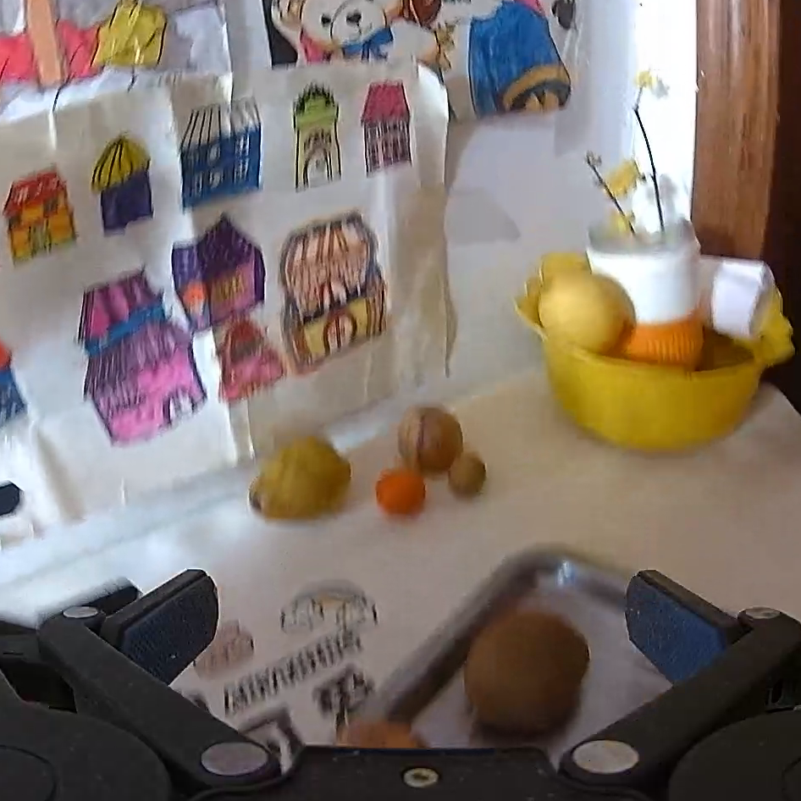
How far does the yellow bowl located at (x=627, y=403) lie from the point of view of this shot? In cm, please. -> 42.7 centimetres
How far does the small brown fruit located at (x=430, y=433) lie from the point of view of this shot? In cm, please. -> 46.3 centimetres
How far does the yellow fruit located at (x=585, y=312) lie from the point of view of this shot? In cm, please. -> 40.3 centimetres
